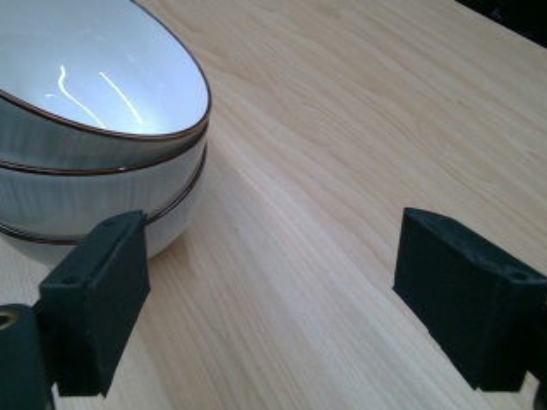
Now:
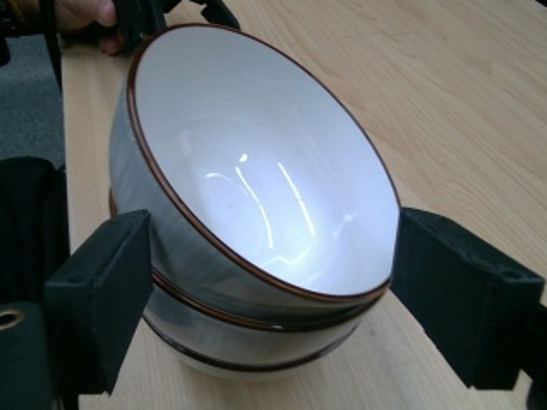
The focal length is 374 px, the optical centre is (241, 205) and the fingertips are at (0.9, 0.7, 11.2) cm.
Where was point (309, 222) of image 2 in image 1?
[137, 116]
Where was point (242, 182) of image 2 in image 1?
[66, 95]
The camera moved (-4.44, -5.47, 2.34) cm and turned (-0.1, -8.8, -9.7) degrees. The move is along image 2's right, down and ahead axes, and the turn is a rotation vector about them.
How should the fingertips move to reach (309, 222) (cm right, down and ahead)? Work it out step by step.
Match in image 1: (137, 116)
Lens distortion: small
With the camera's turn undone = (137, 116) rotated by (0.1, 8.8, 9.7) degrees = (212, 107)
Shift in y = 107 − 222 = -115 px
Pixels from centre = 107 − 205 = -98 px
Depth = (focal length × move down − pixels from centre × move ahead) / shift = (374 × (-5.47) − (-98) × 2.34) / (-115) = (-2045.78 − (-229.32)) / (-115) = -1816.46 / (-115) = 15.8 cm
Right of the camera = (x − centre x) × depth / focal length = (309 − 241) × 15.8 / 374 = 2.9 cm
Down from the camera = (y − centre y) × depth / focal length = (222 − 205) × 15.8 / 374 = 0.7 cm
From the fingertips = (right, down, depth) − fingertips = (2.9, 0.7, 15.8) − (0.9, 0.7, 11.2) = (2.0, 0.0, 4.6) cm
Would closing now pinch that exact spot? no
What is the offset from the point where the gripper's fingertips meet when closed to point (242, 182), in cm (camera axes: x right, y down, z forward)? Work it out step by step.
Match in image 1: (66, 95)
Lens distortion: small
With the camera's turn undone = (66, 95) rotated by (0.1, 8.8, 9.7) degrees = (151, 78)
Shift in y = 78 − 182 = -104 px
Pixels from centre = 78 − 205 = -127 px
Depth = (focal length × move down − pixels from centre × move ahead) / shift = (374 × (-5.47) − (-127) × 2.34) / (-104) = (-2045.78 − (-297.18)) / (-104) = -1748.6 / (-104) = 16.8 cm
Right of the camera = (x − centre x) × depth / focal length = (242 − 241) × 16.8 / 374 = 0.0 cm
Down from the camera = (y − centre y) × depth / focal length = (182 − 205) × 16.8 / 374 = -1.0 cm
From the fingertips = (right, down, depth) − fingertips = (0.0, -1.0, 16.8) − (0.9, 0.7, 11.2) = (-0.9, -1.7, 5.6) cm
Would closing now pinch that exact spot? no
